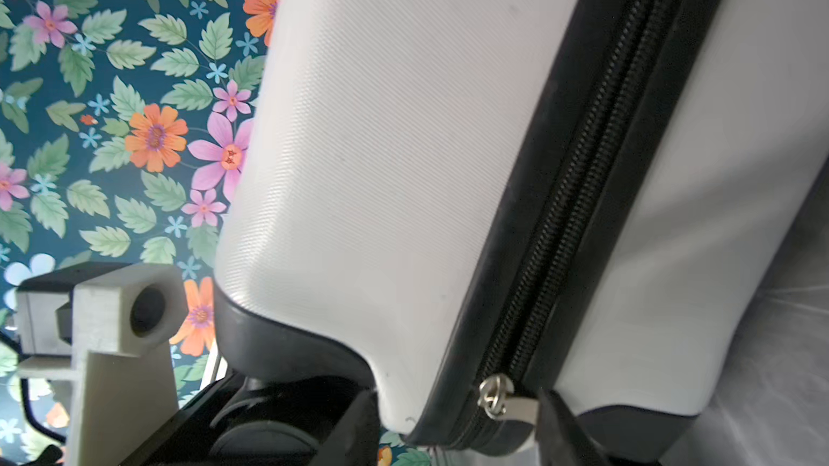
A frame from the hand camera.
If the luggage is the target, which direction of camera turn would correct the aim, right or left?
right
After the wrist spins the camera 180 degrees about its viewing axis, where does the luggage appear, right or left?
left
